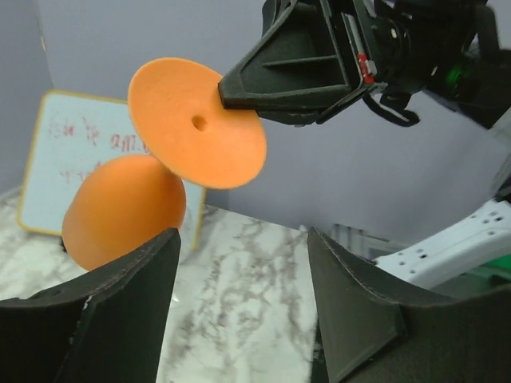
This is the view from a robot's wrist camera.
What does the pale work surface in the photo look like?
White and grey marble pattern

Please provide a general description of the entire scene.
A black mechanical gripper at the upper right is next to a flat, rounded orange piece, with another curved orange object behind it. A white panel with an orange border and faint reddish lettering stands in the background near a plain grey wall. Two dark gripper fingers extend into view from the bottom of the photo.

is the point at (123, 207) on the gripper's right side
nope

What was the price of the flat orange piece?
The photo cannot tell.

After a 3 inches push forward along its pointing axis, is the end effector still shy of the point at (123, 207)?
nope

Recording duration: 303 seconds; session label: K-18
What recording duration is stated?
The stated recording duration is 303 seconds.

